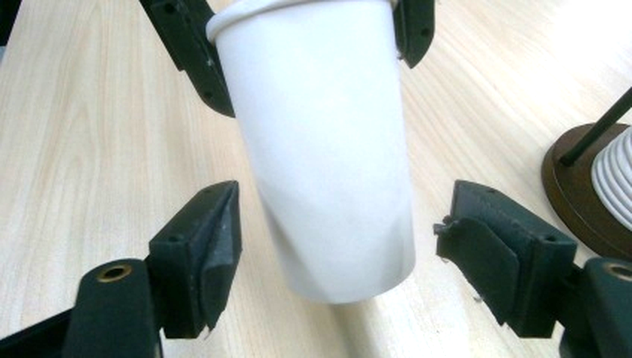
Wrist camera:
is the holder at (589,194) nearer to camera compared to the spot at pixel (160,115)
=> Yes
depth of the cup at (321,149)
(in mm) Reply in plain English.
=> The depth is 88 millimetres.
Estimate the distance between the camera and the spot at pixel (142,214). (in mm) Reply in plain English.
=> Approximately 184 millimetres.
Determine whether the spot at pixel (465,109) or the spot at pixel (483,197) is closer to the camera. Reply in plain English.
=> The closer one is the spot at pixel (483,197).
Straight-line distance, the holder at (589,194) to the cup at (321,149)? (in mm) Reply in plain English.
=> Close to 180 millimetres.
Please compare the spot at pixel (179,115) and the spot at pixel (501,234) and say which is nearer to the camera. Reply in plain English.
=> The spot at pixel (501,234) sits closer.
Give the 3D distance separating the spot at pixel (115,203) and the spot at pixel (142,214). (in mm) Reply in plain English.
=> It's about 19 millimetres.
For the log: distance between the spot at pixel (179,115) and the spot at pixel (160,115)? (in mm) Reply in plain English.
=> Straight line: 14 millimetres.
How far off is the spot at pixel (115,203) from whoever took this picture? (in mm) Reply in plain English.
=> About 188 millimetres from the camera.
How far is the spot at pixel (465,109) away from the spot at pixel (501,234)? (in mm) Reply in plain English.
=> About 190 millimetres.
